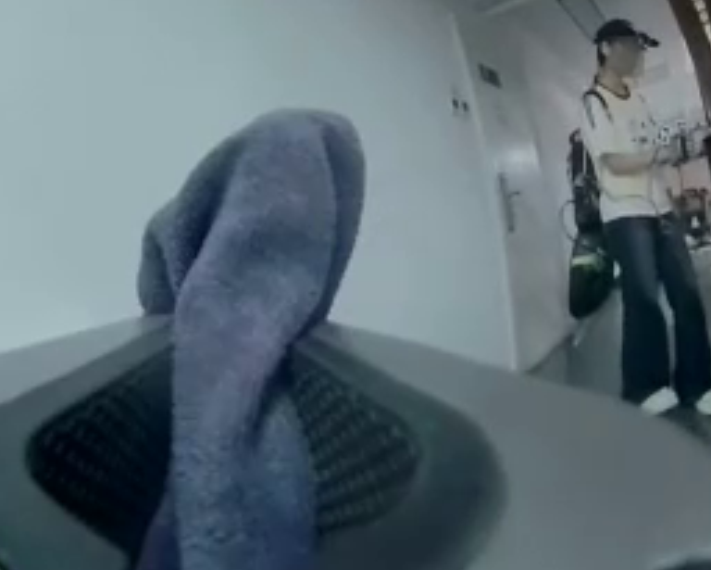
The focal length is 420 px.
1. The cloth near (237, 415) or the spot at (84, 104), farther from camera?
The spot at (84, 104)
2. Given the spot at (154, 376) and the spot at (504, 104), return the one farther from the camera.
The spot at (504, 104)
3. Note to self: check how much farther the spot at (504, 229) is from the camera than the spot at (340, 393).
2.250 meters
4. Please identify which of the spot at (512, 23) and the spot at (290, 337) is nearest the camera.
The spot at (290, 337)
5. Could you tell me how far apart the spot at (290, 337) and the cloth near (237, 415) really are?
0.022 meters
